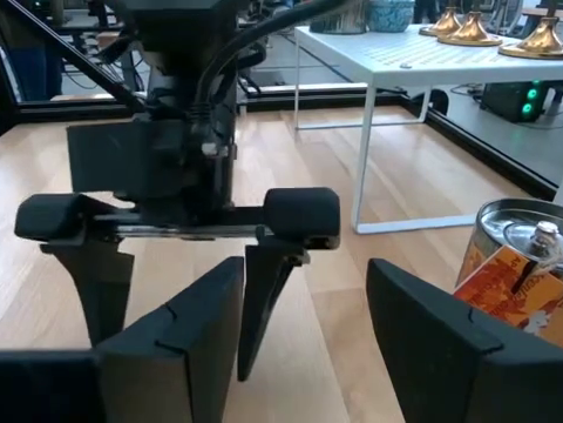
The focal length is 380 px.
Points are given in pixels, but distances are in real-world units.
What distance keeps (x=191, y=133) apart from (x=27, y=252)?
0.896ft

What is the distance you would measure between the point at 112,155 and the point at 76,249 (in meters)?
0.07

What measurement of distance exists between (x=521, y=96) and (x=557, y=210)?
12.012 feet

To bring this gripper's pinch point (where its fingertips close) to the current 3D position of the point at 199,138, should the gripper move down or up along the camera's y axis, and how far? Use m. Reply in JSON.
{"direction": "up", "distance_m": 0.051}

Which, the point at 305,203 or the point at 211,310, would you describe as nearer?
the point at 211,310

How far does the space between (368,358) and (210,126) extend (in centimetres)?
18.0

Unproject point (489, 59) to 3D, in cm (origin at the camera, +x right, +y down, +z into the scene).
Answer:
(18.2, -13.3, 33.4)

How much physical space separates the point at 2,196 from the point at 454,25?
577 mm

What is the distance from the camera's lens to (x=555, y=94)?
145.08 inches

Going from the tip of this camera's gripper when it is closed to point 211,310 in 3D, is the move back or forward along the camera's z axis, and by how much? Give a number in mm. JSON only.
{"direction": "back", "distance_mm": 37}

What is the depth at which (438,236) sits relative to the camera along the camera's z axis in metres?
0.37

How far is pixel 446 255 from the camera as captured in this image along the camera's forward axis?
1.130 feet

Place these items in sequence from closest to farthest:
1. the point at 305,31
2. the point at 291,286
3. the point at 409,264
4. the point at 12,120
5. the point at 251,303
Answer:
the point at 251,303 < the point at 291,286 < the point at 409,264 < the point at 305,31 < the point at 12,120

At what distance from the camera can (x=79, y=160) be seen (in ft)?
0.56

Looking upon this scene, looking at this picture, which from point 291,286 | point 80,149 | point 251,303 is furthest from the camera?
point 291,286

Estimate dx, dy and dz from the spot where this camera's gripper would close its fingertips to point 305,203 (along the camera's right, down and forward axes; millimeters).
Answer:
(4, -22, 80)

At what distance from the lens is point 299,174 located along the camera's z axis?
1.596 feet

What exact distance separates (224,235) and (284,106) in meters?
0.55

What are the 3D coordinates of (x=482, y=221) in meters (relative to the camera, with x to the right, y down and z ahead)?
(0.120, 0.006, 0.229)

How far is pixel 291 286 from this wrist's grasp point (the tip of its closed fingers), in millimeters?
203

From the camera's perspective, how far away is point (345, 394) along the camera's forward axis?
0.23m

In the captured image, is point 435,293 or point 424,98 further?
point 424,98

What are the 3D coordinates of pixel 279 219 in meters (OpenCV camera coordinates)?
(-0.001, 0.004, 0.190)

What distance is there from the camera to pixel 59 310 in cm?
28.2

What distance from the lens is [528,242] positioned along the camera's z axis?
22.0 cm

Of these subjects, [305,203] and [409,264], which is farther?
[409,264]

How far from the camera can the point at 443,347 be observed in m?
0.07
